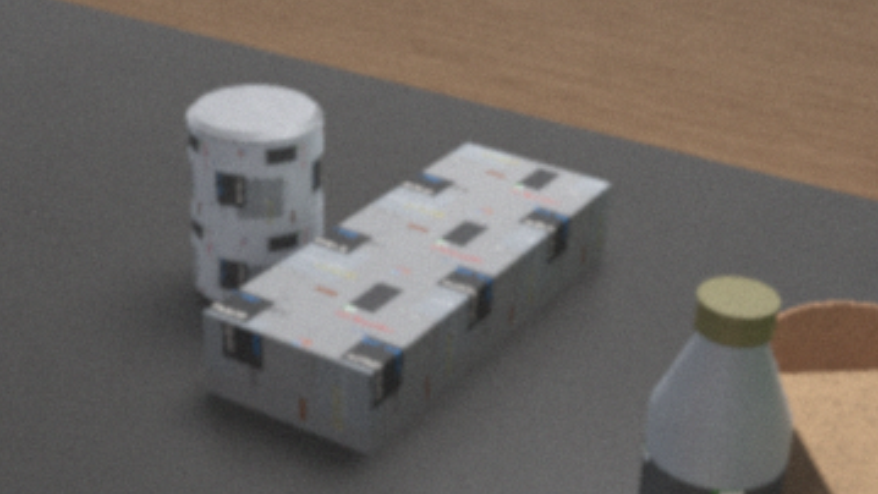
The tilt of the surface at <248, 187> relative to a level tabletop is 90°.
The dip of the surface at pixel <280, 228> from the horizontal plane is 90°.
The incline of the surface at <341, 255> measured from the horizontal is 0°.
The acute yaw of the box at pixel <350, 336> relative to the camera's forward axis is 30°.
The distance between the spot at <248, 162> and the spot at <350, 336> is 0.12 m.
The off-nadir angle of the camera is 62°.
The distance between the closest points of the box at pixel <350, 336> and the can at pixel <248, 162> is 0.01 m.
